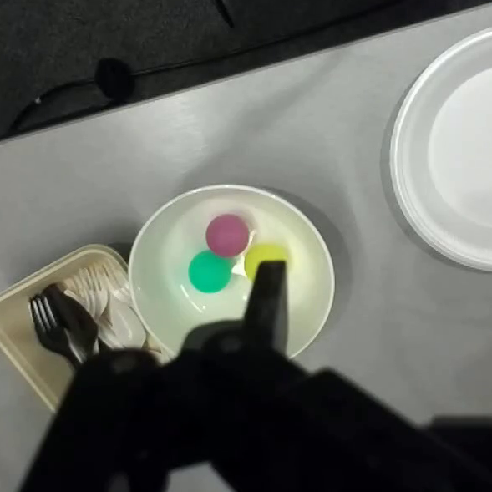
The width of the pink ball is 1.6 inches.
